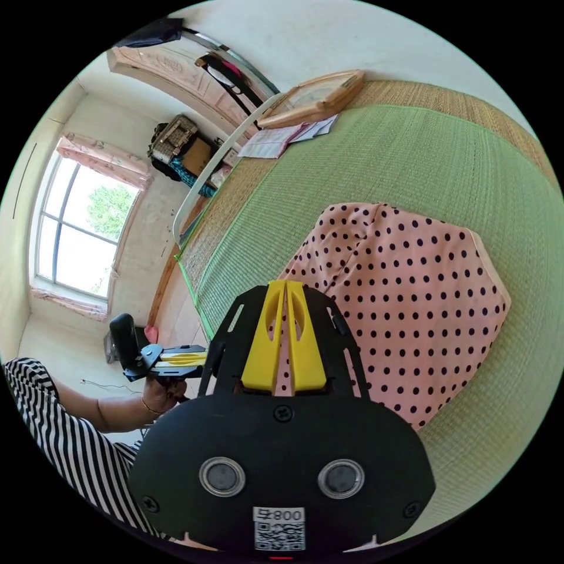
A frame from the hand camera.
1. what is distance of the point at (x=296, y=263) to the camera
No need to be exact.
About 9 inches.
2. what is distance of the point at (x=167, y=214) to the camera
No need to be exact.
About 76 inches.
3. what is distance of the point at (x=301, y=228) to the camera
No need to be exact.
About 11 inches.
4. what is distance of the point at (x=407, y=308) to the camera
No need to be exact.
About 6 inches.
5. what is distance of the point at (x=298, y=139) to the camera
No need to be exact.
About 14 inches.
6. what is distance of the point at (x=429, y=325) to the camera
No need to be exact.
About 5 inches.
